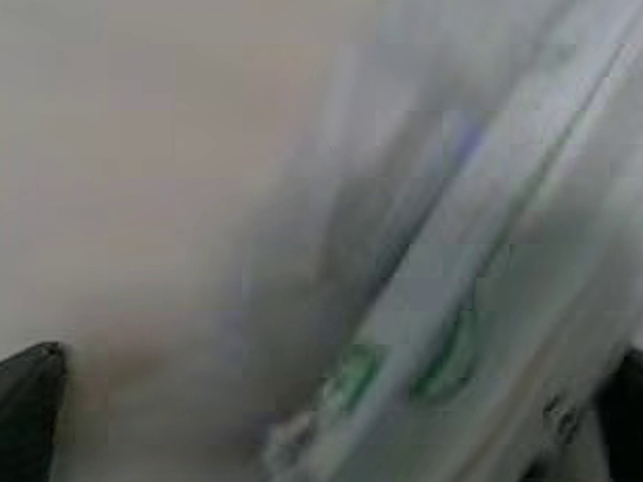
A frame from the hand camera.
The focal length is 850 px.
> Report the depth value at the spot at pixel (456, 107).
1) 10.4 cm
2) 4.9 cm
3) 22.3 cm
1) 10.4 cm
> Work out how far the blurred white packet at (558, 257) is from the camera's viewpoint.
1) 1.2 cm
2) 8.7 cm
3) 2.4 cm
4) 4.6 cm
2) 8.7 cm
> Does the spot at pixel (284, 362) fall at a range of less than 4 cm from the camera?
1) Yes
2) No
2) No
